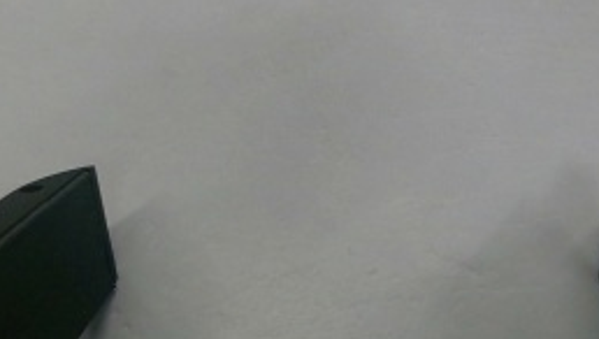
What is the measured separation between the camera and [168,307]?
0.128 m

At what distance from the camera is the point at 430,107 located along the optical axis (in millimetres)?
146

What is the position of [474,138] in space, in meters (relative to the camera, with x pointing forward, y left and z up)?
(0.143, -0.050, 0.009)

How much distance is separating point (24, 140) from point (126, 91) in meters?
0.031

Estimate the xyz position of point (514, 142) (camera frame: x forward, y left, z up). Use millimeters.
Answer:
(142, -61, 8)

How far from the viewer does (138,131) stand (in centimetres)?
14.6

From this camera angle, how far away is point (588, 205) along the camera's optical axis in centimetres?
13.4

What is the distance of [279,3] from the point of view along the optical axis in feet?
0.525

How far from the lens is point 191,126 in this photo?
0.479 ft

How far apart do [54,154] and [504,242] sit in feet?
0.415

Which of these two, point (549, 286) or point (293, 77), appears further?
point (293, 77)

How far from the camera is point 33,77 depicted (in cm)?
15.3

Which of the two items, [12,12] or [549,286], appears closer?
[549,286]

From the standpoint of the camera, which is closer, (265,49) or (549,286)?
(549,286)

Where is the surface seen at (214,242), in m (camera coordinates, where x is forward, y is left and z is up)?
(0.134, 0.022, -0.019)

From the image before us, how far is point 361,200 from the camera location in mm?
137

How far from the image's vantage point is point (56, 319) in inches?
3.22

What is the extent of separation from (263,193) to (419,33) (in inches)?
2.72

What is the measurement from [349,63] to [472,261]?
67mm

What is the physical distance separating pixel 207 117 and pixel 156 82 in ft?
0.063

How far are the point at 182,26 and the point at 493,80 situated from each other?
9.5cm
